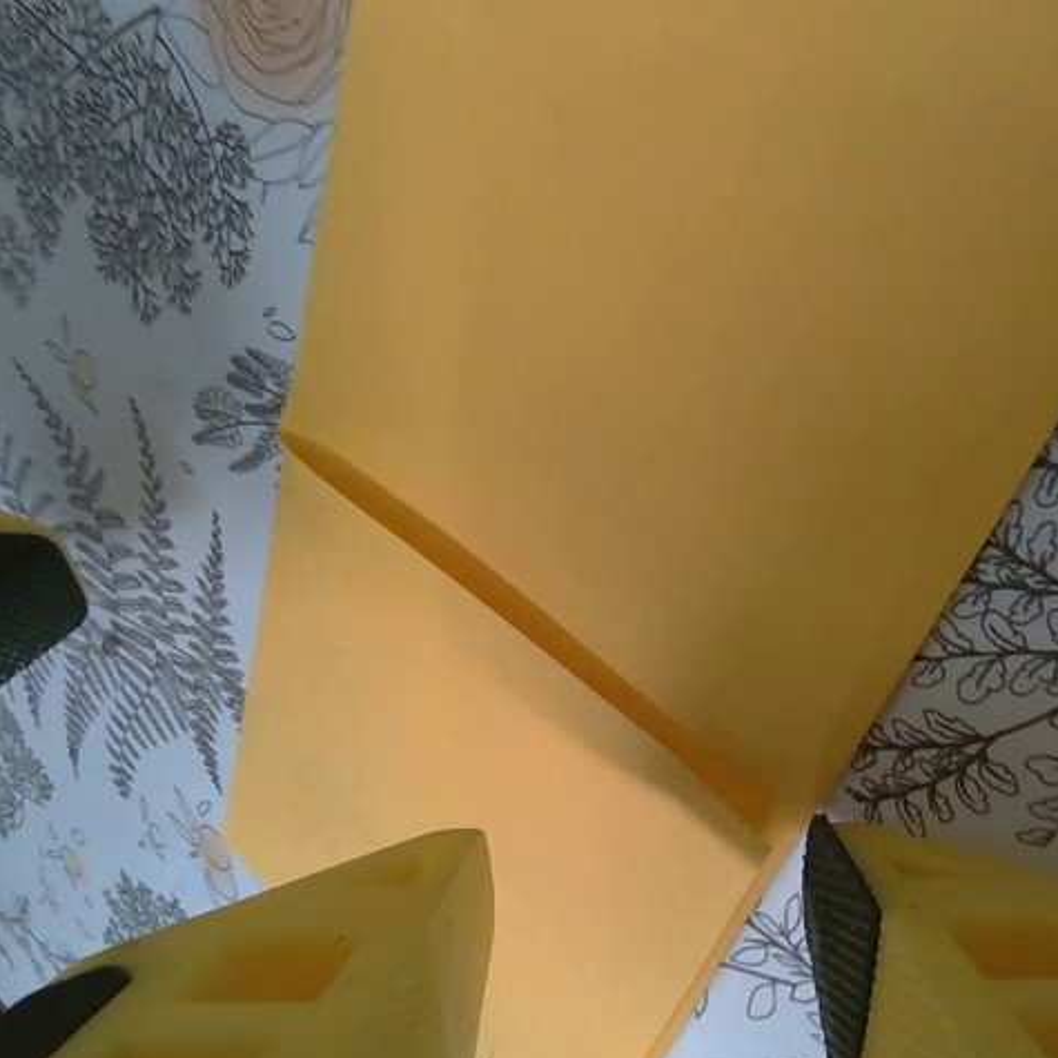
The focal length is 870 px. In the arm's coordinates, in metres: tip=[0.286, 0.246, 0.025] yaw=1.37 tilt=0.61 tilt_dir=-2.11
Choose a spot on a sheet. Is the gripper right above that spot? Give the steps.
Sheet: at (769, 379)
Where the gripper would land: (714, 808)
Error right in the image ~ 0.007 m
Error up in the image ~ 0.051 m
Image right, in the arm's axes = (cos(yaw), sin(yaw)) = (cos(1.37), sin(1.37)) = (0.199, 0.980)
Image up, in the arm's axes = (-sin(yaw), cos(yaw)) = (-0.980, 0.199)
Move = error right * image right + error up * image up = 0.007 * (0.199, 0.980) + 0.051 * (-0.980, 0.199) = (-0.049, 0.017) m
New position = tip + move = (0.286, 0.246) + (-0.049, 0.017) = (0.237, 0.263) m
Distance to move = sqrt((-0.049)**2 + 0.017**2) = 0.052 m
Lined up (within 0.02 m)? 0.052 >= 0.02, so no
